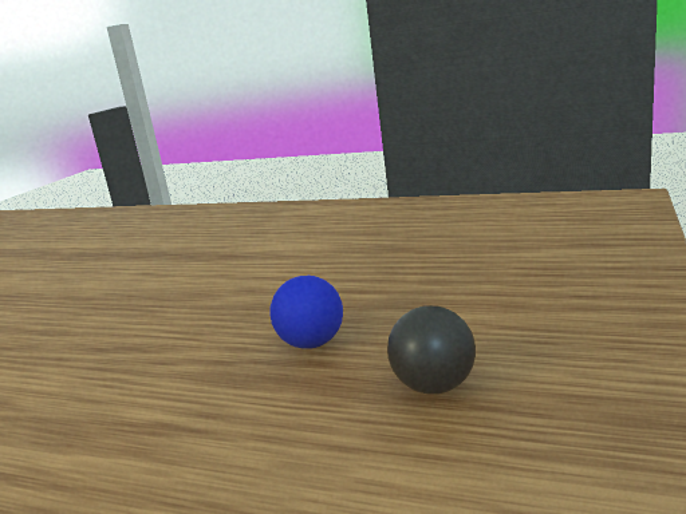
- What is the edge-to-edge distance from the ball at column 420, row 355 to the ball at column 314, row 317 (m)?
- 0.043 meters
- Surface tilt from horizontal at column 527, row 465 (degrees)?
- 0 deg
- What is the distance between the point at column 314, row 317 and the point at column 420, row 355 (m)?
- 0.074 meters
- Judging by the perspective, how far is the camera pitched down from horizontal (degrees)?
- 20 deg
